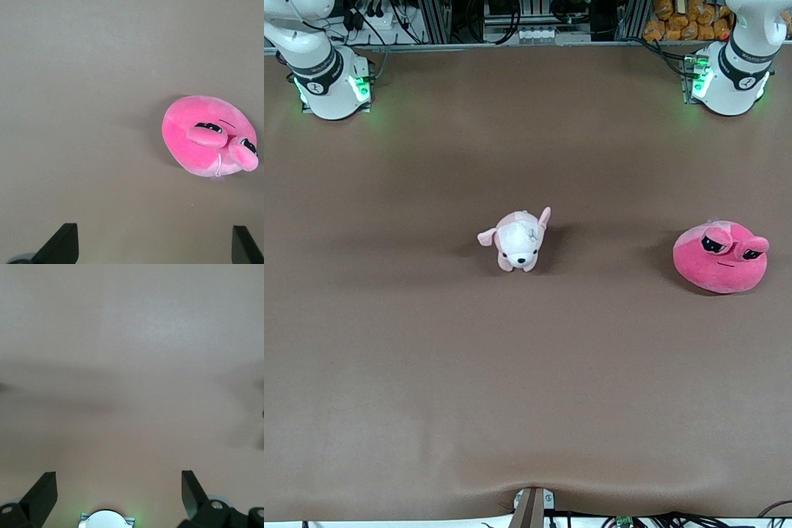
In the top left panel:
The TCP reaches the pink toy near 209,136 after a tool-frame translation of 68 mm to the right, 51 mm up and 247 mm forward.
